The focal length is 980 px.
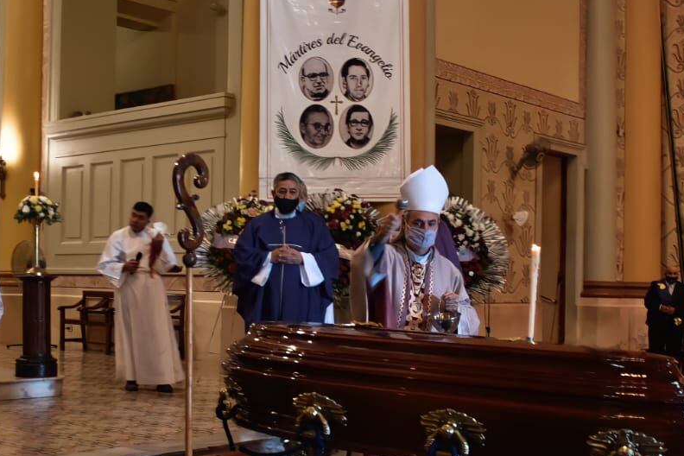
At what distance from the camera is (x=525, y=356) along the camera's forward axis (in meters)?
2.59

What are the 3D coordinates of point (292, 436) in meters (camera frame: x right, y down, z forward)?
(-0.15, 0.64, 2.95)

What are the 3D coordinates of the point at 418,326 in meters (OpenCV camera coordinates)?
(0.31, 0.41, 4.03)

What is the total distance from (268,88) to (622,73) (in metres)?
7.33

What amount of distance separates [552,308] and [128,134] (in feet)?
20.9

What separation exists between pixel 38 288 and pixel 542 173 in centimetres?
788

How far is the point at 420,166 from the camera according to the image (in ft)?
31.3

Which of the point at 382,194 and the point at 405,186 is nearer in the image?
the point at 405,186

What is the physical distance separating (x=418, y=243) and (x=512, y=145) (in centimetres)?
859

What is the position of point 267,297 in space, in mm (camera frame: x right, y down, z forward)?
(-490, 455, 6387)

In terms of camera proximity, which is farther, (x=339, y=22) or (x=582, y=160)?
(x=582, y=160)

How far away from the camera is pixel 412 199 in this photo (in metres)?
4.20

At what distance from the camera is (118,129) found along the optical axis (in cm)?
1247

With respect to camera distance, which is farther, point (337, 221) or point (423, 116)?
point (423, 116)

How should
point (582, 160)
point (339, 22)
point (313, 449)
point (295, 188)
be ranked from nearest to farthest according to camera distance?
point (313, 449) → point (295, 188) → point (339, 22) → point (582, 160)

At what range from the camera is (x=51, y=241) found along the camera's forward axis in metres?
13.3

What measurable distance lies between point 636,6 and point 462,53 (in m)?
4.04

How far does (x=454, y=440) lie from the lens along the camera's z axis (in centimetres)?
260

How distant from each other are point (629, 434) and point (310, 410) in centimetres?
93

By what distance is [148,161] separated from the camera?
39.9ft

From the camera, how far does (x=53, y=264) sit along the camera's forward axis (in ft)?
43.4

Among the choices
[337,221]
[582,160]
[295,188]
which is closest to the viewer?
[295,188]

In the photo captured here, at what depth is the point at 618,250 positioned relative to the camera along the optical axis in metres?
14.4
